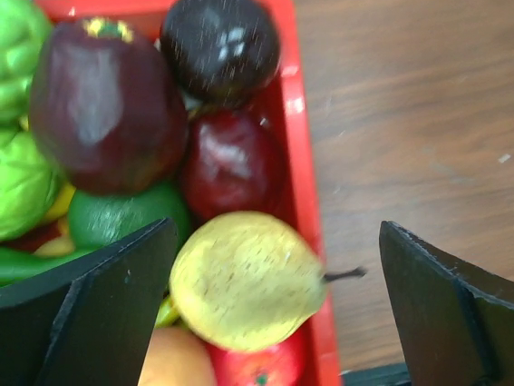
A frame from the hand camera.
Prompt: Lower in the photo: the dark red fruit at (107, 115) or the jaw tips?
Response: the jaw tips

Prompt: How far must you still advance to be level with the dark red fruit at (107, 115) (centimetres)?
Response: about 3.9 cm

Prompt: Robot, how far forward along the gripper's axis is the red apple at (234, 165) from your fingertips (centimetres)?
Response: about 6.2 cm

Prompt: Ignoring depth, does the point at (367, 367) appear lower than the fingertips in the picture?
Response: yes

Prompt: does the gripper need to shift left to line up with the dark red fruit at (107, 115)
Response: yes

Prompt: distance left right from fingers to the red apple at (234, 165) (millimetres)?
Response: left by 28 mm

